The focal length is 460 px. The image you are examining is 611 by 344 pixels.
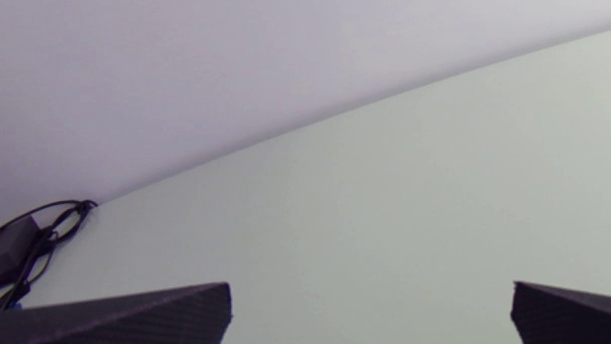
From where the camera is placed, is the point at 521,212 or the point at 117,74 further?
the point at 117,74

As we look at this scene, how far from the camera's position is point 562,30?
67.2 centimetres

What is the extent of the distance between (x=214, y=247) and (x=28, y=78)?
1.491ft

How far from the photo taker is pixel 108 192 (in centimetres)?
77.6

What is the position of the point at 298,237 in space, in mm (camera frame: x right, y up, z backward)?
(-8, -69, -484)

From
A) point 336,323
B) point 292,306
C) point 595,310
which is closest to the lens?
point 595,310

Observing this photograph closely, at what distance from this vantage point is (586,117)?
1.543ft

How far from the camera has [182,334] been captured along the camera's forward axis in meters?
0.09

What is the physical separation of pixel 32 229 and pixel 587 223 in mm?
819

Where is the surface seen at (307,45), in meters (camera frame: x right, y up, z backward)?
(0.000, 0.190, -0.675)

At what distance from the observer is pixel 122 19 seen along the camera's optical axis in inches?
24.98

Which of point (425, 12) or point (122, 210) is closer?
point (425, 12)

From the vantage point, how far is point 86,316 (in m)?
0.07

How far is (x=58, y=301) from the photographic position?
1.807 ft

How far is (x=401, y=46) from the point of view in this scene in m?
0.68

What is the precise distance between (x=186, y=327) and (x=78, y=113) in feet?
2.37

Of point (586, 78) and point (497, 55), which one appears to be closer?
point (586, 78)

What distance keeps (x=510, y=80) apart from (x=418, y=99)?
140 millimetres

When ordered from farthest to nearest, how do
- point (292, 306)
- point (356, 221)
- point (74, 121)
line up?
point (74, 121)
point (356, 221)
point (292, 306)

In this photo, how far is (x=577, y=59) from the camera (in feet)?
1.96

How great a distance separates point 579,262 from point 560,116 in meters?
0.25

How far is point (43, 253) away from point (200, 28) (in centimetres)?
45.2

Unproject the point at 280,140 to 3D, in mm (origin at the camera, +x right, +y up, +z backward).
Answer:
(-40, 48, -713)
